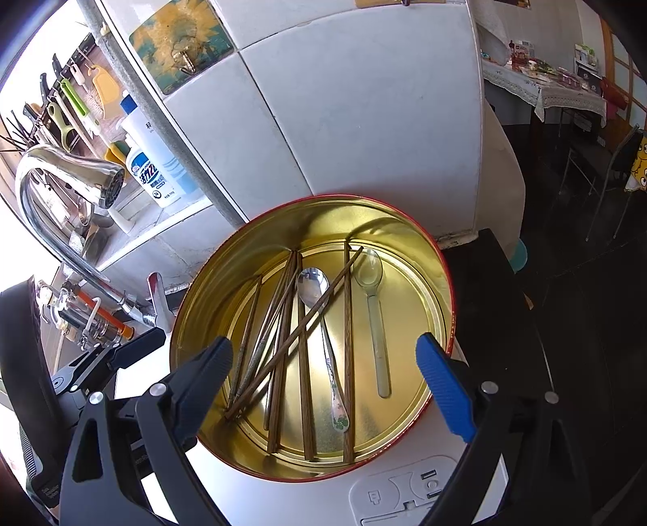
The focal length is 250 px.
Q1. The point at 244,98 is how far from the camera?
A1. about 16.7 cm

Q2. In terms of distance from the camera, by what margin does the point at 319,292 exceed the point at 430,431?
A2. about 10.8 cm

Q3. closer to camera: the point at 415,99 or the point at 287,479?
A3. the point at 287,479

